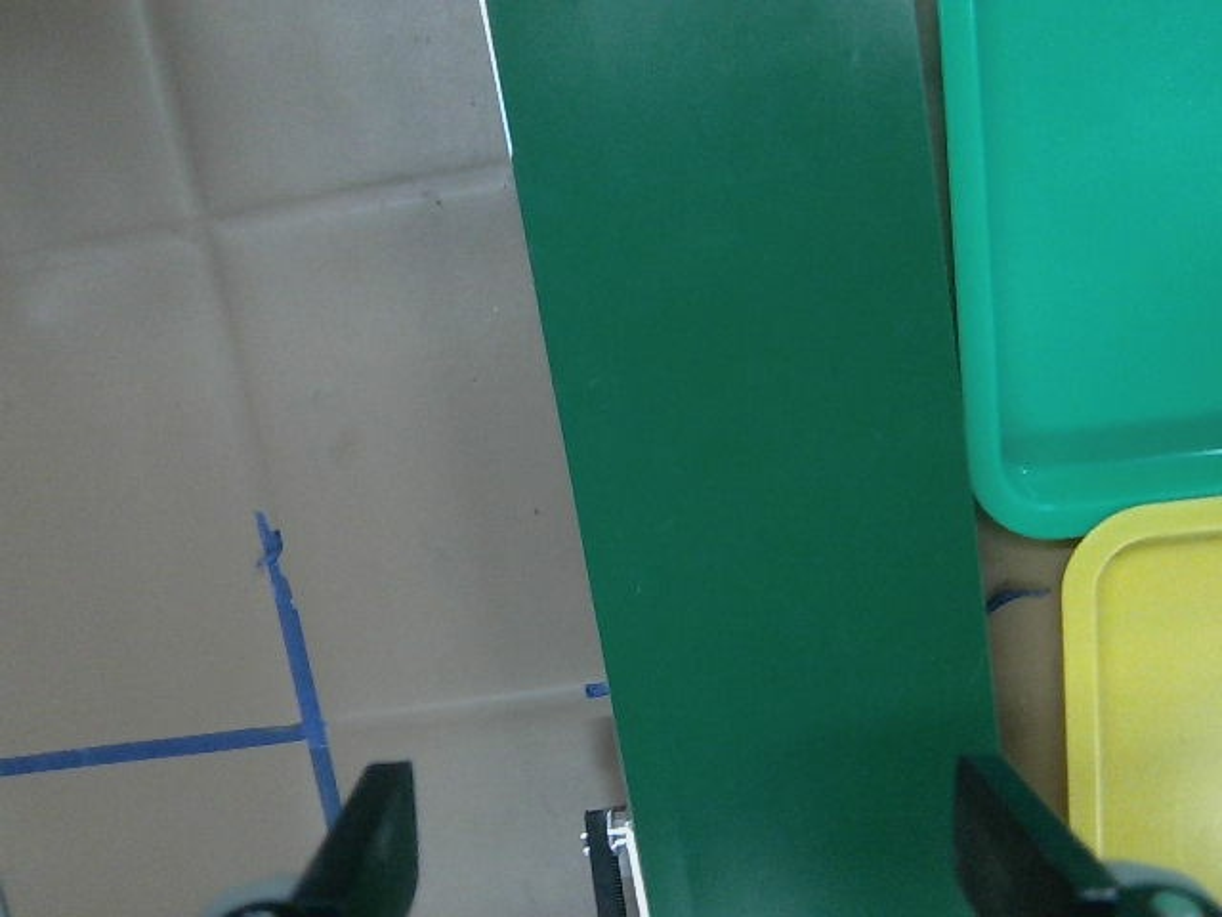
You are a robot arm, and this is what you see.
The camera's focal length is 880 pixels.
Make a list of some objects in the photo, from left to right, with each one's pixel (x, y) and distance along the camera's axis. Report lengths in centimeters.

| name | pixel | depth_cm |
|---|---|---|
| black and silver object | [610, 841] | 38.9 |
| green board | [734, 237] | 32.0 |
| green plastic tray | [1085, 136] | 37.3 |
| yellow plastic tray | [1142, 593] | 40.3 |

